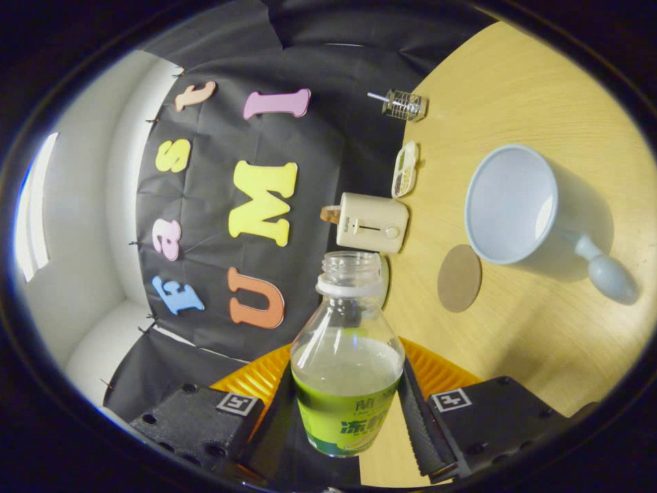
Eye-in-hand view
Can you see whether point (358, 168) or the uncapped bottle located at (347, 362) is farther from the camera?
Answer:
Point (358, 168).
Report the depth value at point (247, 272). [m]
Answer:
The camera is 0.864 m from point (247, 272).
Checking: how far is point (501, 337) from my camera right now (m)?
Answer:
I'd estimate 0.151 m.
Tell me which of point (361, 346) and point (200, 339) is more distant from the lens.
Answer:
The farther one is point (200, 339).
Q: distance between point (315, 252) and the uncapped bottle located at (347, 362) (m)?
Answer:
Roughly 0.733 m.
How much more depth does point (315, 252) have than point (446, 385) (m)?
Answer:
0.750 m, approximately.
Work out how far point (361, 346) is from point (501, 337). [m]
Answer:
They're about 0.179 m apart.
